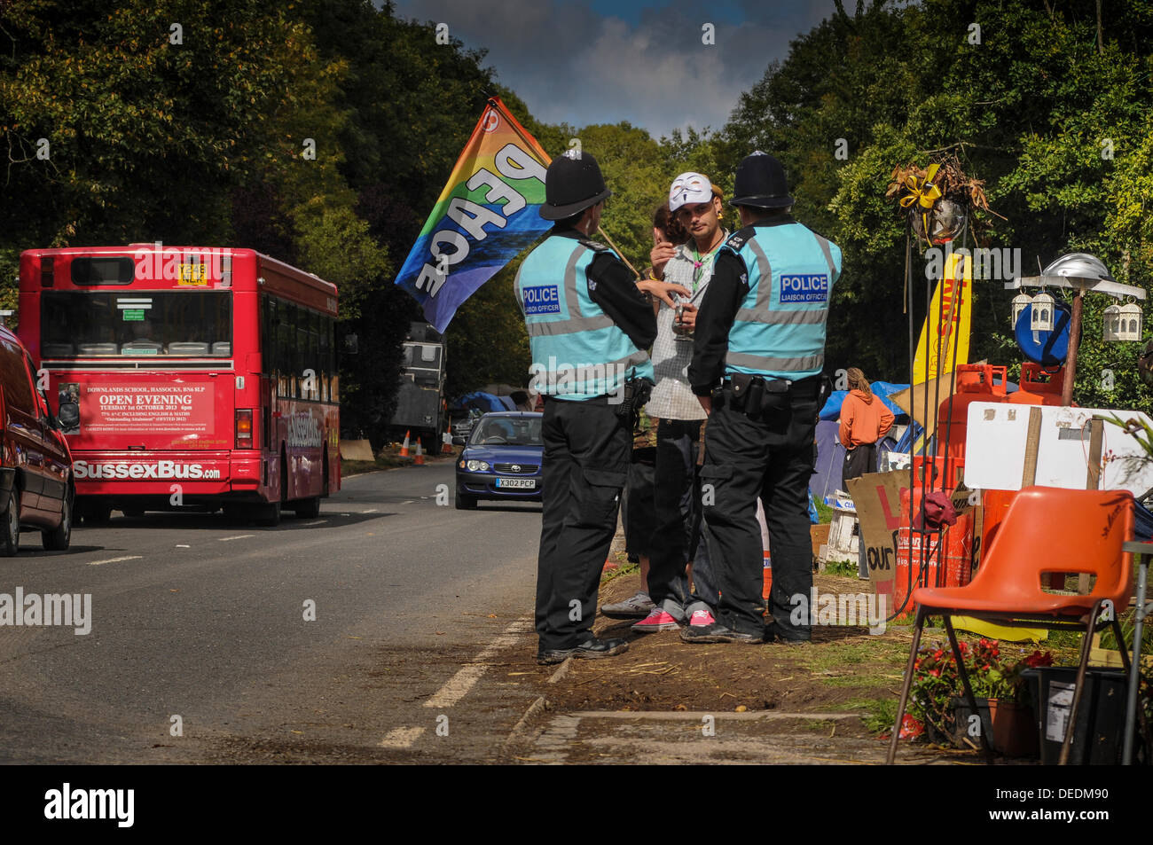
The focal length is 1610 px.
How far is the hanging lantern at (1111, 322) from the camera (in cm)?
1490.6
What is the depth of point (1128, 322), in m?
14.71
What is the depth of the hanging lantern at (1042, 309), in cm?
1271.1
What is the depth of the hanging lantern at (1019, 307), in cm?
1346.9
